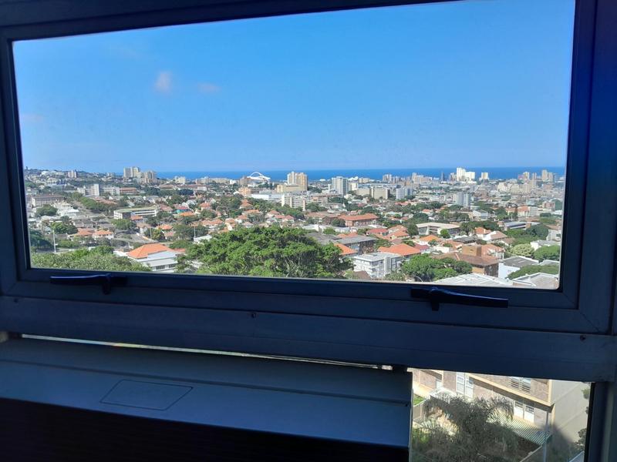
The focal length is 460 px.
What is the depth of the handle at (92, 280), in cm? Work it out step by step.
Edges: (50, 281), (126, 281)
True size: about 12.3 cm
Size in pixels = 126 - 50 = 76 px
Distance from the camera = focal length * true size / size in pixels = 460 * 12.3 / 76 = 74.4 cm
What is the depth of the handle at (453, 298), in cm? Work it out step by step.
Edges: (416, 298), (507, 299)
True size: about 12.2 cm
Size in pixels = sqrt((507 - 416)^2 + (299 - 298)^2) = 91 px
Distance from the camera = focal length * true size / size in pixels = 460 * 12.2 / 91 = 61.7 cm
